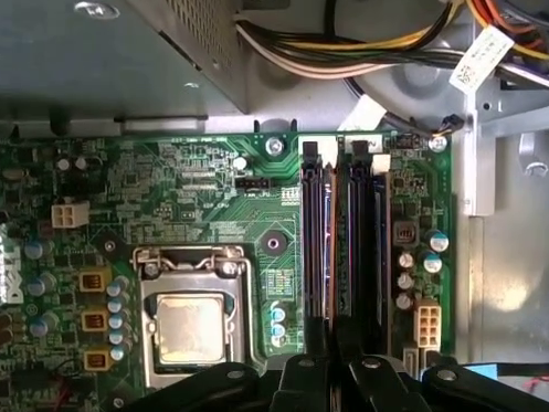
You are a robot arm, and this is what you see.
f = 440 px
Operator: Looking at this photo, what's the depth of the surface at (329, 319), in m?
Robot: approx. 0.161 m
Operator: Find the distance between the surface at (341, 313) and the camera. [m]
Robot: approx. 0.183 m
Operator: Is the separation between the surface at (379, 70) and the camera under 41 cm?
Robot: yes
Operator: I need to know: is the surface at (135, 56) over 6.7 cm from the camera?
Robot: yes
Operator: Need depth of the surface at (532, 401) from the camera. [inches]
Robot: approx. 3.6 in
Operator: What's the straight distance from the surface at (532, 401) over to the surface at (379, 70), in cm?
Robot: approx. 14.9 cm
